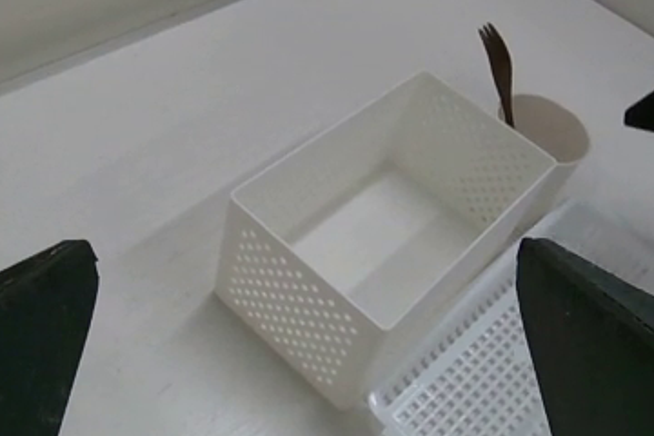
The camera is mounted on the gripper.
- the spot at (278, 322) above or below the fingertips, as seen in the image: Below.
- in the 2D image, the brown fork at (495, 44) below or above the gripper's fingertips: Above.
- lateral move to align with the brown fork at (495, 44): Right: 13.2 cm.
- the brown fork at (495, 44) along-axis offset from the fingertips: 33.0 cm.
